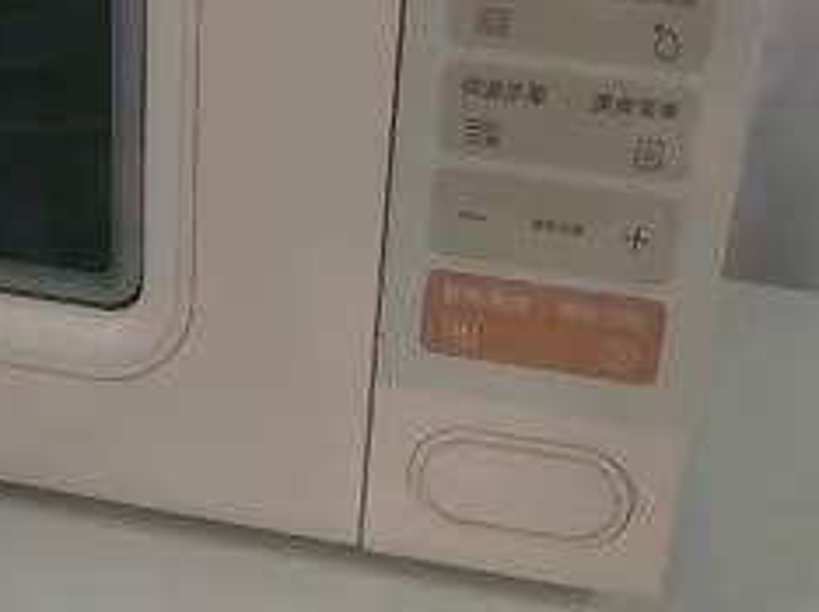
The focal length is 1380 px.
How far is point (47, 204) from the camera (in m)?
0.362
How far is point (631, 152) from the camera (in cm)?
32.0
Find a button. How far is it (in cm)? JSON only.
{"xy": [523, 487], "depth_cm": 35.8}
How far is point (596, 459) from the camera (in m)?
0.351
